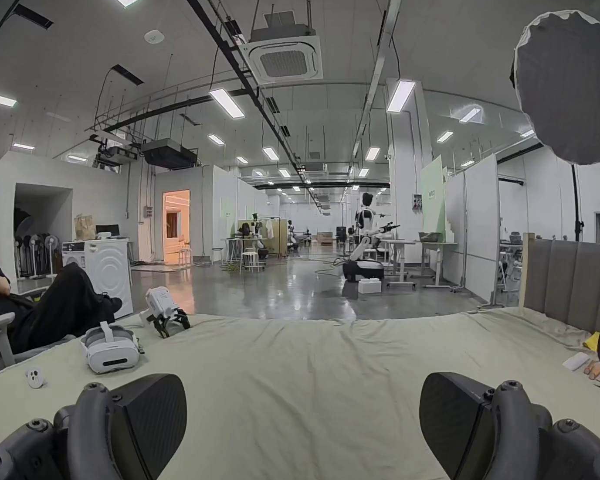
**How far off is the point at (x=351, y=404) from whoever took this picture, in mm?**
446

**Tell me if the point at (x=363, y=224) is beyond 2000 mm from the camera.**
Yes

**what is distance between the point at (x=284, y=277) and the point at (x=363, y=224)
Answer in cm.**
186.0

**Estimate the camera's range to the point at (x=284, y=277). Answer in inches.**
189.5

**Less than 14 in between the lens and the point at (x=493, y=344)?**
No

